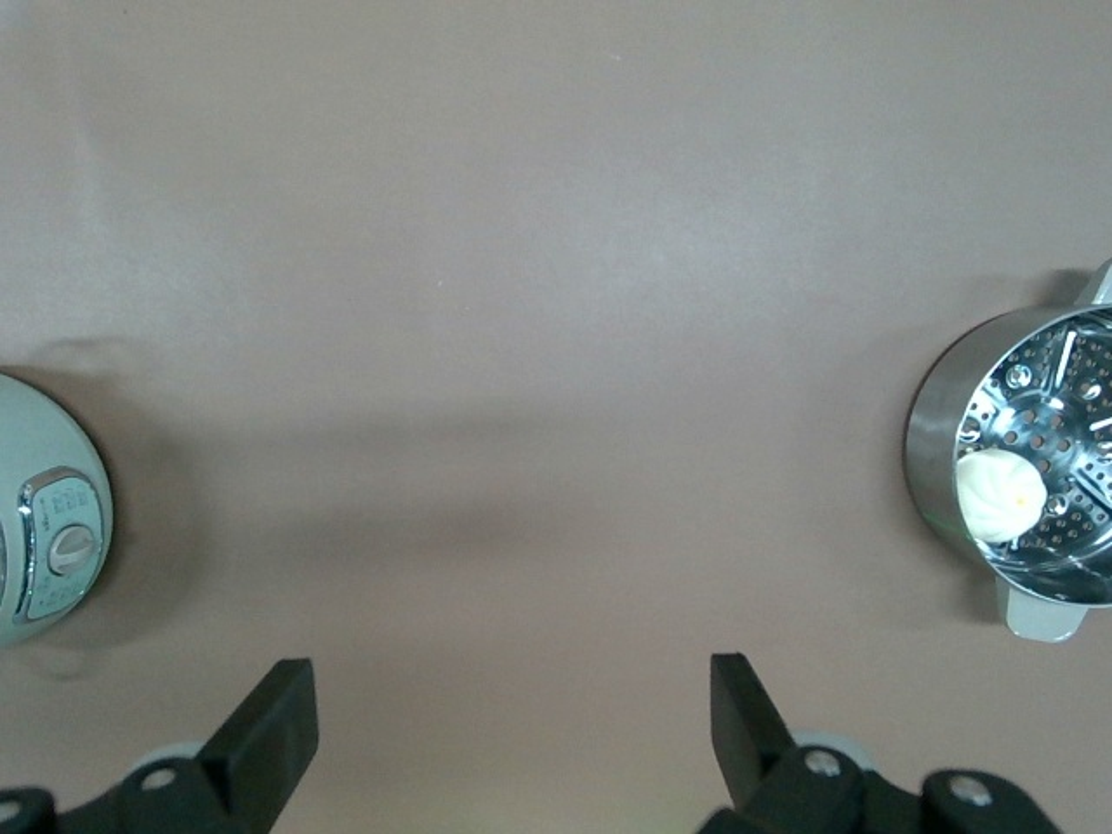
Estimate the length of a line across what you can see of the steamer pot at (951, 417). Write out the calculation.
Real size ≈ 25.7 cm
Edges: (1008, 313), (1008, 624)
Apparent size = 624 − 313 = 311 px
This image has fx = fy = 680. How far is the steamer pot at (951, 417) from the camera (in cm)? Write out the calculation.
Distance from the camera = focal length × real size ÷ apparent size = 680 × 25.7 ÷ 311 = 56.2 cm
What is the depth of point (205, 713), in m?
0.645
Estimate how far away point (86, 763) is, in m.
0.656
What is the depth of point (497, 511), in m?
0.607
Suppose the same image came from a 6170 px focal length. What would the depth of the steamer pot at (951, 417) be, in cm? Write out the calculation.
Distance from the camera = focal length × real size ÷ apparent size = 6170 × 25.7 ÷ 311 = 509.9 cm
